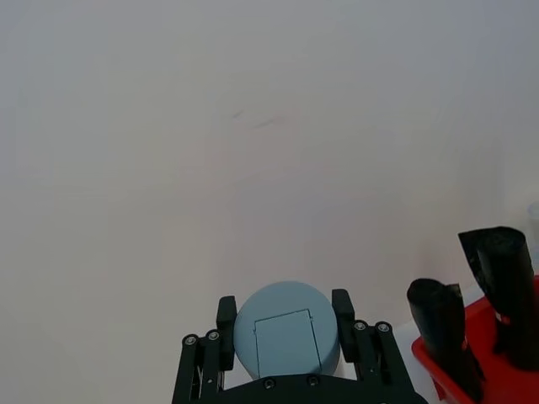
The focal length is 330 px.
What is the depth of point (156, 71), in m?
0.34
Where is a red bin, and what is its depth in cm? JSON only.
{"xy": [497, 380], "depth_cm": 37.0}
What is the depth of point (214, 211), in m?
0.39
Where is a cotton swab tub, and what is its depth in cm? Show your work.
Pixel: (286, 341)
Opposite edges: (234, 332), (337, 326)
Size in pixels = √((337 - 234)² + (332 - 326)²) = 103 px
Real size ≈ 5.1 cm
Distance from the camera = focal length · real size / size in pixels = 330 · 5.1 / 103 = 16.3 cm
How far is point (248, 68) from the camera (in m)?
0.36
